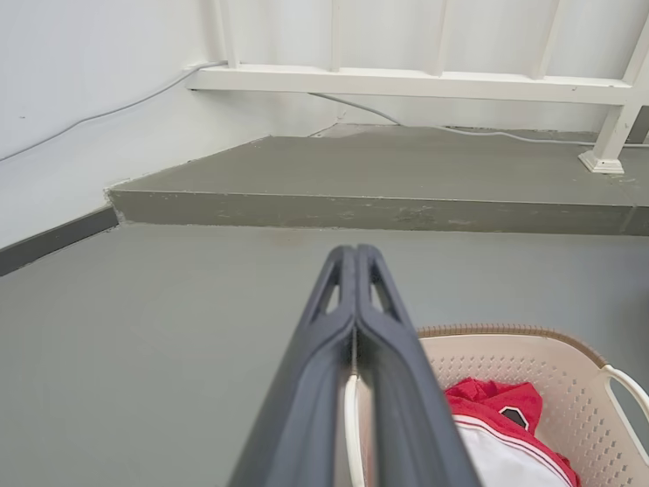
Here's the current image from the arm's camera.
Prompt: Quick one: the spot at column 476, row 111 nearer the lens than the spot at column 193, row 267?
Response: no

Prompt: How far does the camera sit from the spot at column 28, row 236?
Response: 29.8 in

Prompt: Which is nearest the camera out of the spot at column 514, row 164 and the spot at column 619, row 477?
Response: the spot at column 619, row 477

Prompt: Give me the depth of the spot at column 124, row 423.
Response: 21.6 in

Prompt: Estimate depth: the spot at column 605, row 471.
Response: 17.0 in

